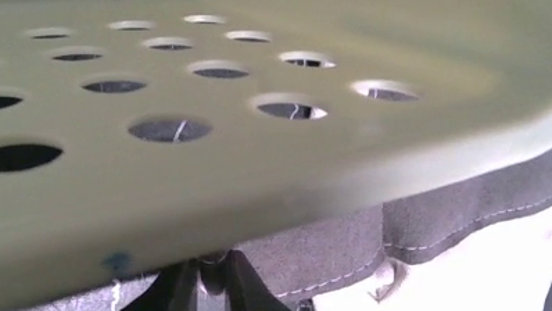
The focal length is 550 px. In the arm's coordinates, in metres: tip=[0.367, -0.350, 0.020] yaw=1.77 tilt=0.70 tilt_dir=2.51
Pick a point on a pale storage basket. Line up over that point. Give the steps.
Pale storage basket: pixel (336, 38)
Going straight down, the gripper lands at: (209, 260)
Gap right in the picture ≈ -0.003 m
Gap up in the picture ≈ 0.065 m
Picture right, in the arm's axes = (cos(yaw), sin(yaw)) = (cos(1.77), sin(1.77)) = (-0.198, 0.980)
Picture up, in the arm's axes = (-sin(yaw), cos(yaw)) = (-0.980, -0.198)
Move = gap right × picture right + gap up × picture up = -0.003 × (-0.198, 0.980) + 0.065 × (-0.980, -0.198) = (-0.063, -0.016) m
Target = tip + move = (0.367, -0.350) + (-0.063, -0.016) = (0.304, -0.366) m
Distance to move = √((-0.063)² + (-0.016)²) = 0.065 m
Lined up before the move (within 0.02 m)? 0.065 ≥ 0.02, so no
